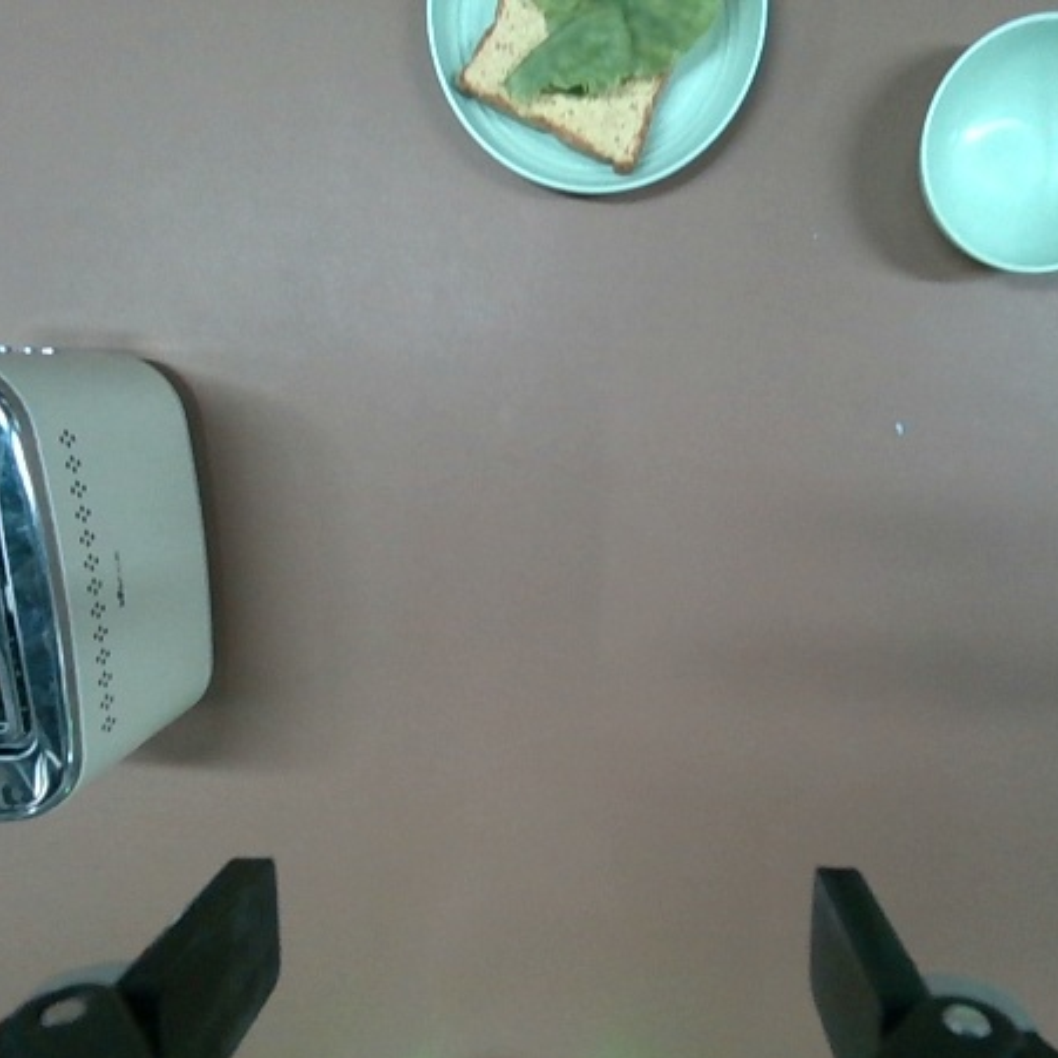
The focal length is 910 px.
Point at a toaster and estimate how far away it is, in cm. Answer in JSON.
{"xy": [24, 486], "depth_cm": 44.4}
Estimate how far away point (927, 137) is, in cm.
51.0
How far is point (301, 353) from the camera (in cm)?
59.8
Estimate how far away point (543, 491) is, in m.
0.610
